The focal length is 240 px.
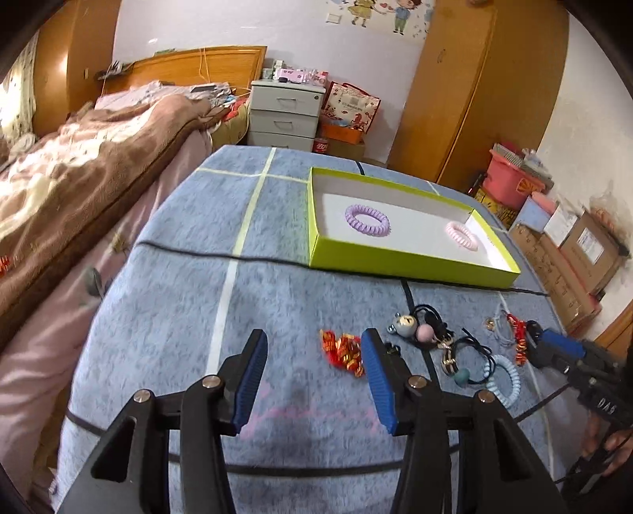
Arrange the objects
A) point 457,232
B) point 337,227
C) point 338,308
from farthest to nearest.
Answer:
point 457,232, point 337,227, point 338,308

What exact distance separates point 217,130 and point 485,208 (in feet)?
3.341

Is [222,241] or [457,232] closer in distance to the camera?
[222,241]

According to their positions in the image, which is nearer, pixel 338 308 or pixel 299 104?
pixel 338 308

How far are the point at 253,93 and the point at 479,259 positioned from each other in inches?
51.29

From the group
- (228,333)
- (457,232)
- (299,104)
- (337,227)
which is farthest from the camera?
(299,104)

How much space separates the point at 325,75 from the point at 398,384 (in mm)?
1746

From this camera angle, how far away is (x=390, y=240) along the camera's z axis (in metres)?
0.263

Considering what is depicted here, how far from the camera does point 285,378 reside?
0.144 metres

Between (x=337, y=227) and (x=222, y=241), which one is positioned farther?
(x=337, y=227)

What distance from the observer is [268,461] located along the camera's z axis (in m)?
0.103

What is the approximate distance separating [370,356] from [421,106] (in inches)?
63.61

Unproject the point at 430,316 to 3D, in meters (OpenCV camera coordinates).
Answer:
(0.100, 0.037, 0.188)

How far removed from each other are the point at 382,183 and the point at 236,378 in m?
0.308

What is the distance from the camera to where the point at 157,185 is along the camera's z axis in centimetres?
47.8

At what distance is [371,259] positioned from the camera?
205 millimetres

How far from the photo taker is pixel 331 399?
0.137m

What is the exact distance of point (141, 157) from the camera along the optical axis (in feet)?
1.505

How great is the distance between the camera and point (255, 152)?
375mm

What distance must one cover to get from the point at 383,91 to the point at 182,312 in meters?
1.883

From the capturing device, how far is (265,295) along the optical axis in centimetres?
18.3

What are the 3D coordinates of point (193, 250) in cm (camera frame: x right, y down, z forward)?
(-10.6, -2.0, 19.8)

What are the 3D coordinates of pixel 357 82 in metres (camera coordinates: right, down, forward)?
(0.312, -1.336, 1.309)
